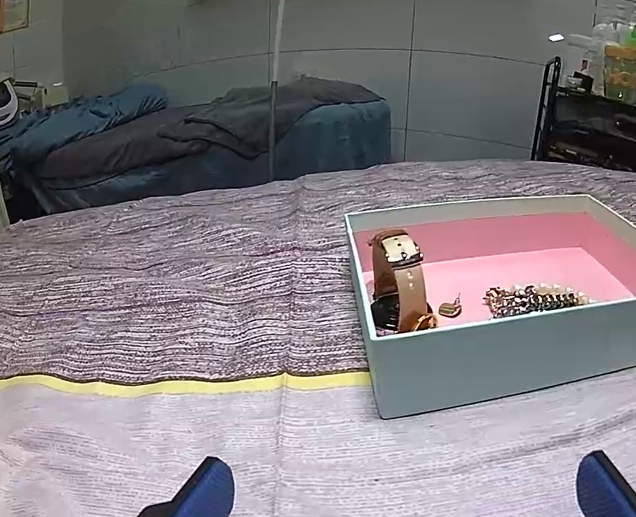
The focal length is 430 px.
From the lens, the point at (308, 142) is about 1013 mm away.
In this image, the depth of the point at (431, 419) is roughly 190 mm.
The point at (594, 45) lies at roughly 715 mm from the camera.
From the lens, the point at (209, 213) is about 500 mm away.
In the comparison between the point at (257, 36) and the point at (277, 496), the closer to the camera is the point at (277, 496).
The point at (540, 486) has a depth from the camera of 141 mm.
